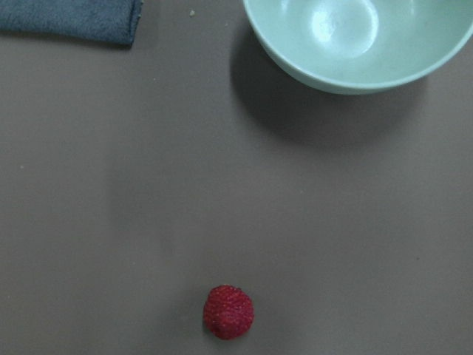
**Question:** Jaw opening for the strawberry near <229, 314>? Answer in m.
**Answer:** 0.030 metres

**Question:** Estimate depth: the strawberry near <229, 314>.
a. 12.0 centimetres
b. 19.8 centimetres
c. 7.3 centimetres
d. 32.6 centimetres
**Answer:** b. 19.8 centimetres

